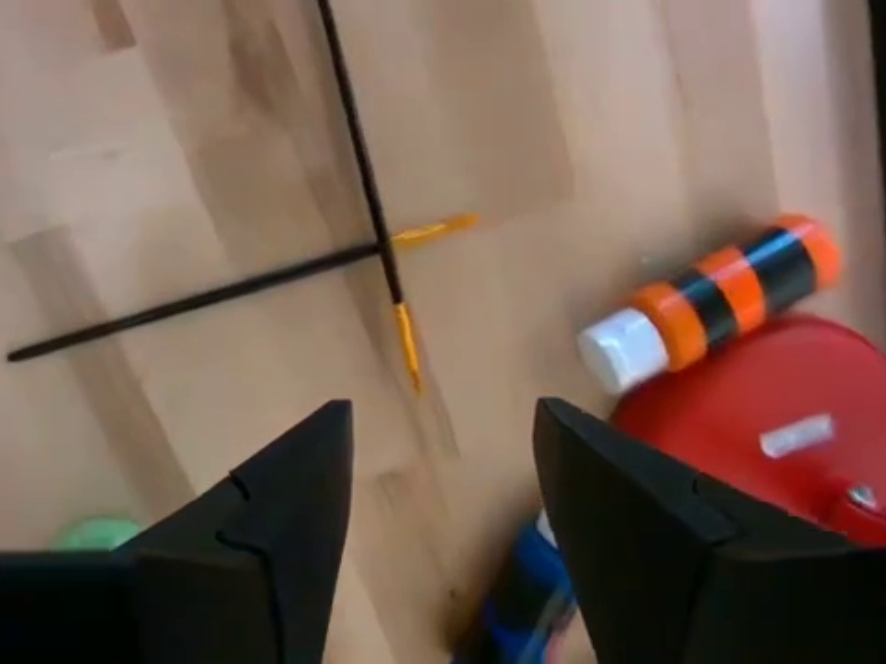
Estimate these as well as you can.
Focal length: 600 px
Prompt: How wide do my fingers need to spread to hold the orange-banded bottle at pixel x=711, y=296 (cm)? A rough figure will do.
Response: 3 centimetres

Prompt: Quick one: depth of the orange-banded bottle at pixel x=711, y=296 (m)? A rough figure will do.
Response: 0.22 metres

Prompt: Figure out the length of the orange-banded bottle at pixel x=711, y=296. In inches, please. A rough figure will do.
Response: 4 inches

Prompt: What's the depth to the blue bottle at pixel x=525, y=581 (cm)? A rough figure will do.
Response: 24 centimetres

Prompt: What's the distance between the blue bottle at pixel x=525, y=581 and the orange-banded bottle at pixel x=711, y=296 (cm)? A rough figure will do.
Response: 13 centimetres

